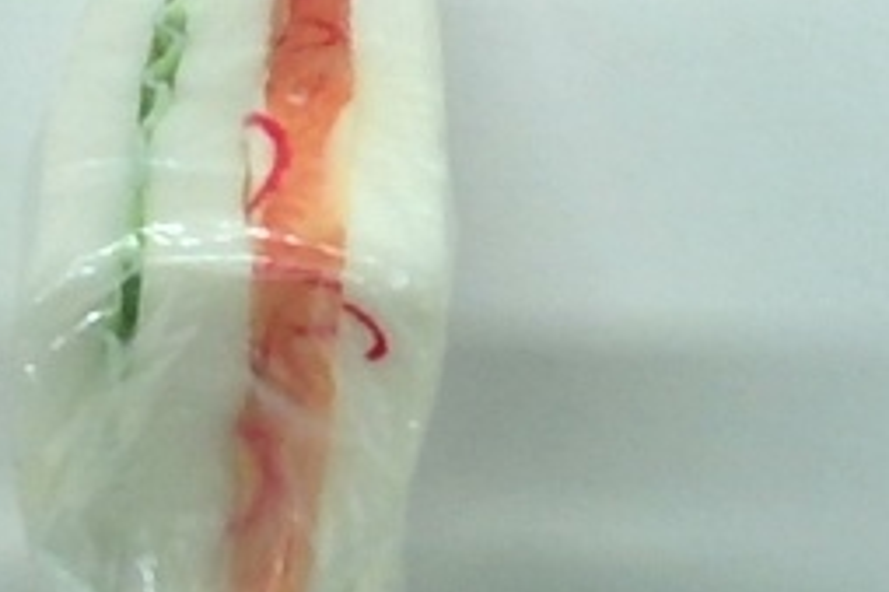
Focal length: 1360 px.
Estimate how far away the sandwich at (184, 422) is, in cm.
12.8
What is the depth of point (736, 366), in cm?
27.9
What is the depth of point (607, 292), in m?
0.276
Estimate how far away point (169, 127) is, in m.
0.137
